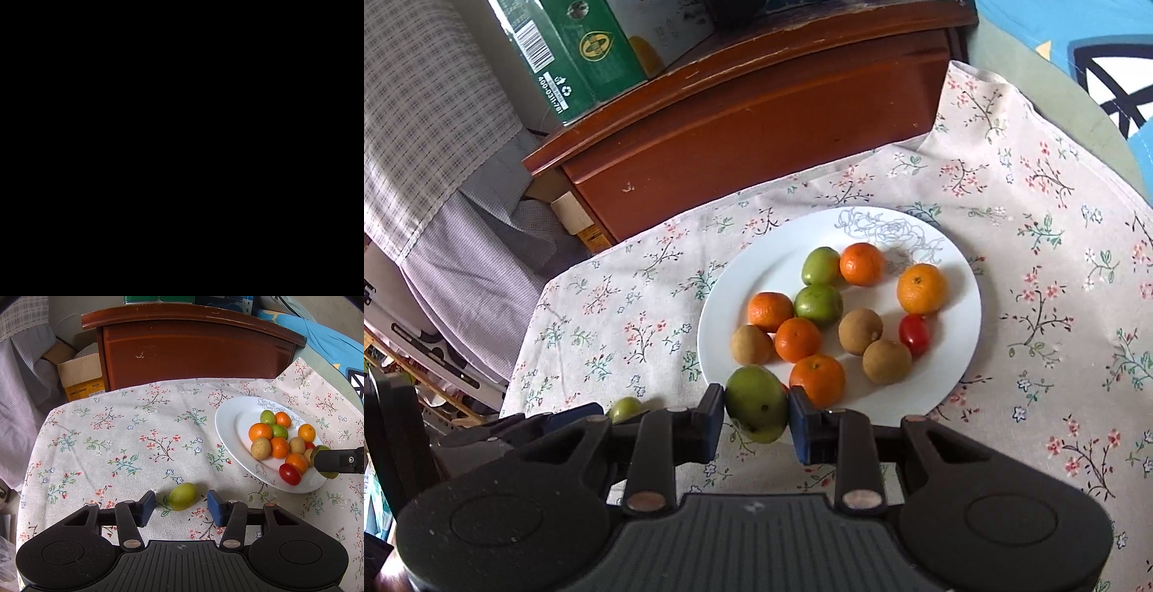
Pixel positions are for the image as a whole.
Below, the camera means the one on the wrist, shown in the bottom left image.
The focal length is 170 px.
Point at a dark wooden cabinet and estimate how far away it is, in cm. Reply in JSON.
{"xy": [195, 355], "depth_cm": 28.6}
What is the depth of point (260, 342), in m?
0.28
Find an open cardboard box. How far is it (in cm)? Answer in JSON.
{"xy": [79, 375], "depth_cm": 34.3}
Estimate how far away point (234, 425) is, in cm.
24.0
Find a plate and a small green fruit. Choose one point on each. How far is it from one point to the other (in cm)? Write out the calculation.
Plate: at (230, 423), depth ~ 23.9 cm
Small green fruit: at (183, 496), depth ~ 15.2 cm
Offset in the image plane ~ 10.8 cm
Depth offset = 23.9 - 15.2 = 8.7 cm
Distance = sqrt(offset in the image plane**2 + depth offset**2) = sqrt(10.8**2 + 8.7**2) = 13.9 cm
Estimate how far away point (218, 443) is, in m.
0.23
